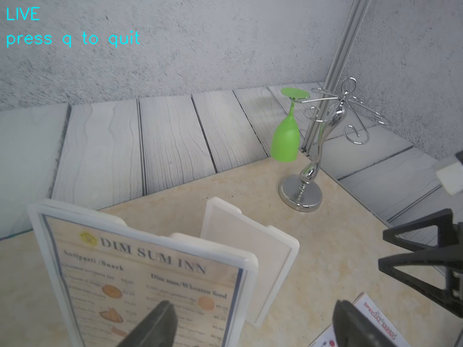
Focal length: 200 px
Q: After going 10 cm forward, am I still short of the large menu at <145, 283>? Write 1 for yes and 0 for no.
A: 0
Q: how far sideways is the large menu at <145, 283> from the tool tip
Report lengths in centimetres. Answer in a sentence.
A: I'd say 10.6 cm to the left.
